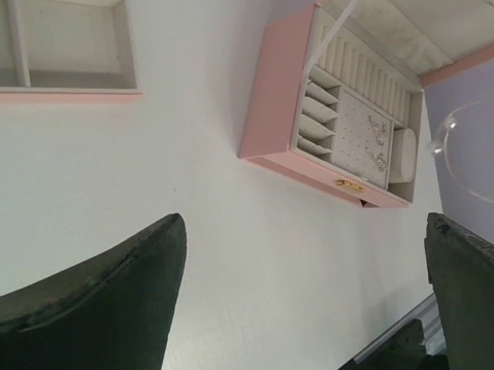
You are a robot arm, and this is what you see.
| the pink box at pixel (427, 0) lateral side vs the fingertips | right |
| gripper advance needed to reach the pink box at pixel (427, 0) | 0.380 m |
